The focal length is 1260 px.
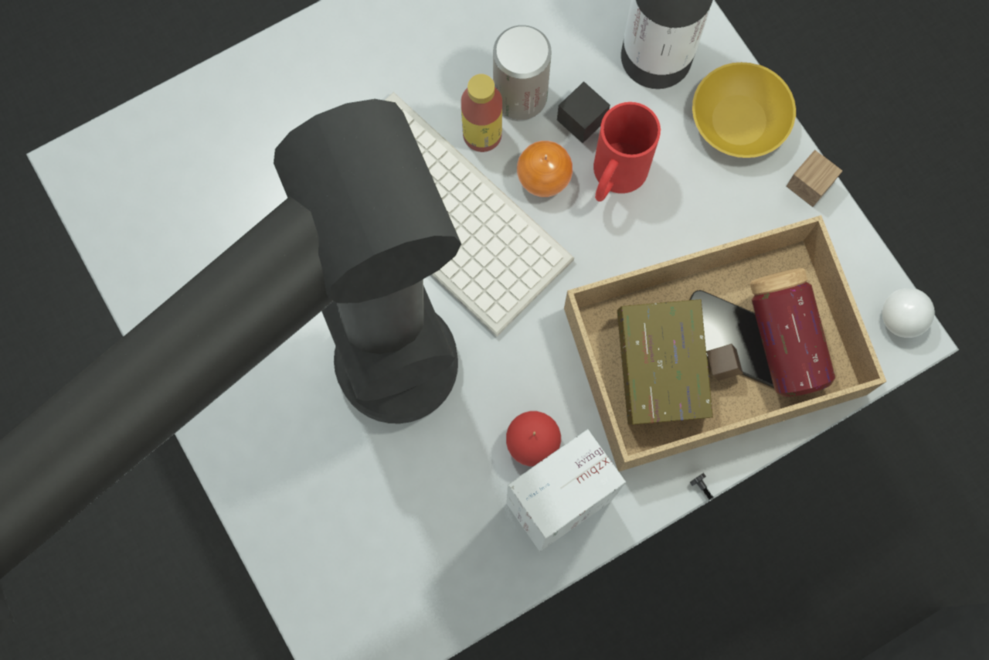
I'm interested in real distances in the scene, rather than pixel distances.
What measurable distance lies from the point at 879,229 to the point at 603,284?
0.926 m

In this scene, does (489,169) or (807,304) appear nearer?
(807,304)

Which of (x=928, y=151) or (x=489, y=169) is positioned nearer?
(x=489, y=169)

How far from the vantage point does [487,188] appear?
4.870ft

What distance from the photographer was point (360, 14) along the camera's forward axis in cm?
156.0

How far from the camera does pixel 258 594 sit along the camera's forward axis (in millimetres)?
1992

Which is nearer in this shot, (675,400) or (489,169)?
(675,400)

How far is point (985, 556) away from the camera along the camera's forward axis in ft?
6.579

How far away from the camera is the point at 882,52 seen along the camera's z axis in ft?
7.294

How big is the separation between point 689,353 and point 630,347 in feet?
0.213

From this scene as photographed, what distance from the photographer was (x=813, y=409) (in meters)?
1.416

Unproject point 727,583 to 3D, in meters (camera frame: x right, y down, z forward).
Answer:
(0.369, 0.402, 1.995)

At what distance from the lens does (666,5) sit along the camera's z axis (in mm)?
1342

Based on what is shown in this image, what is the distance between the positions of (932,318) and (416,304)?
2.072ft

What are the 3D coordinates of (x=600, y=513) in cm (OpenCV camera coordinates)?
(11.9, 20.5, 140.6)

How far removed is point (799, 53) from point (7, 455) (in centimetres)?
167.3

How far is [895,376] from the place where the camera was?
1.445 m
